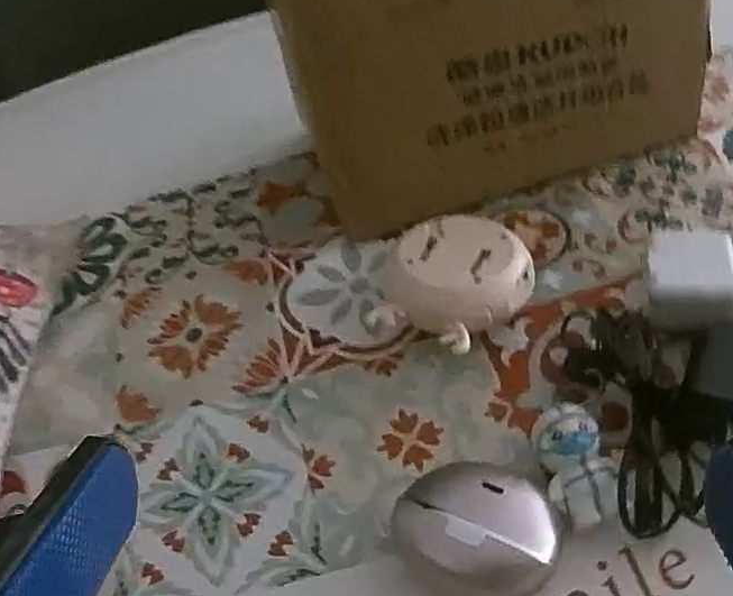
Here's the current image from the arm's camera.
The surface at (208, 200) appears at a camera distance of 44.5 centimetres.
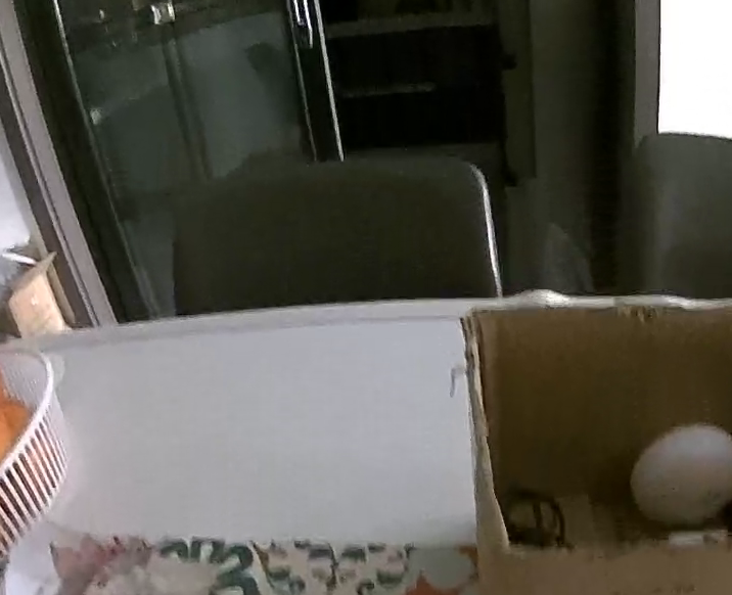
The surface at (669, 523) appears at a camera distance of 32.0 centimetres.
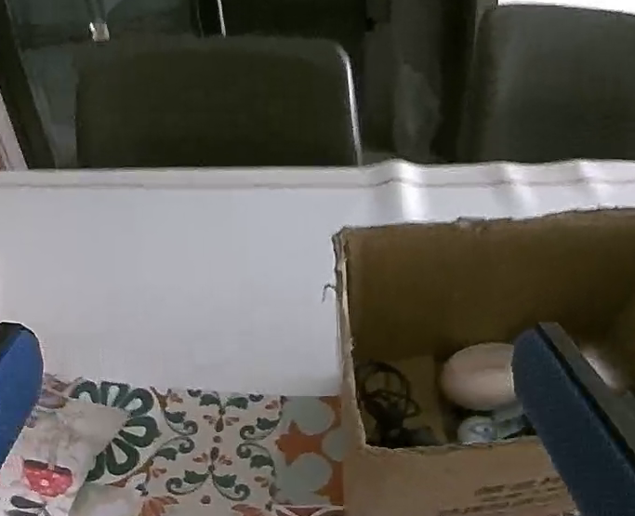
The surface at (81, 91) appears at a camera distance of 67.4 centimetres.
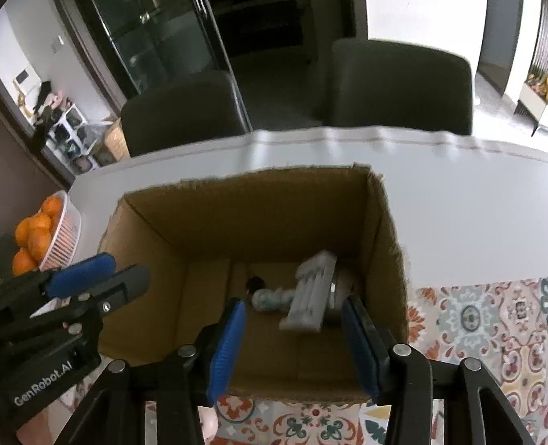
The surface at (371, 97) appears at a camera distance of 50.4 centimetres.
